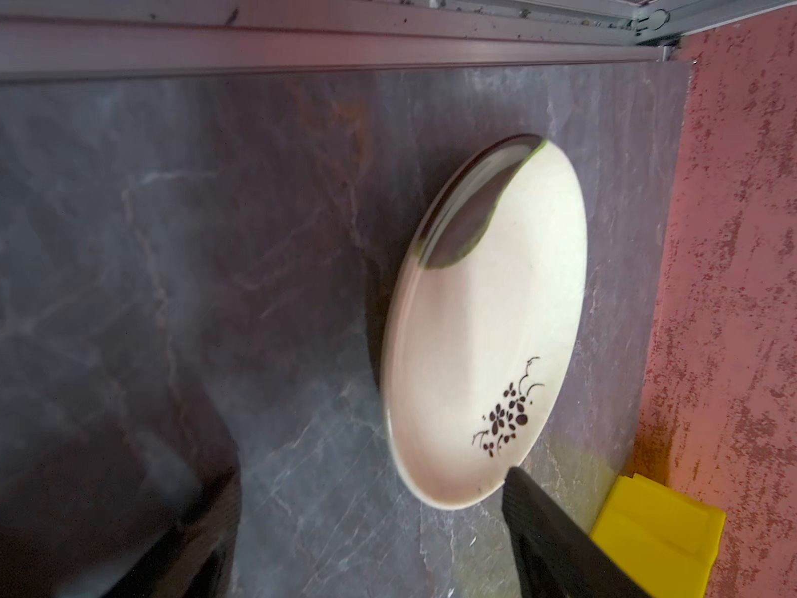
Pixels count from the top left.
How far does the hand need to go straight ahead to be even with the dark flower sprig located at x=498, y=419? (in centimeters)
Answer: 7.2
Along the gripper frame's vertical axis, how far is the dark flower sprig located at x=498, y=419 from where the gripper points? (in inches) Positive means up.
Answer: -2.0
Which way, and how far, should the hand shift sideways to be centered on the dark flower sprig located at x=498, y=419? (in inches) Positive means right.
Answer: 2.7
